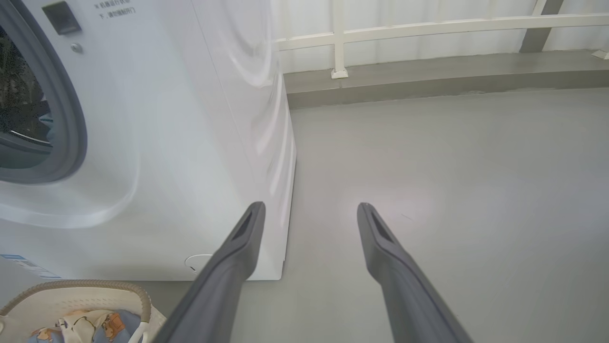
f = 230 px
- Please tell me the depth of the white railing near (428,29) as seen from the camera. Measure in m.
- 0.929 metres
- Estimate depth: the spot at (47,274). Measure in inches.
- 19.7 inches
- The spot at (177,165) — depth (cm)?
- 25.7 centimetres
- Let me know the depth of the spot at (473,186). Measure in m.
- 0.593 metres
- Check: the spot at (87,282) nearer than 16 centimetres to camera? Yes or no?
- No
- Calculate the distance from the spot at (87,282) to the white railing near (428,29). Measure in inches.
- 51.5 inches
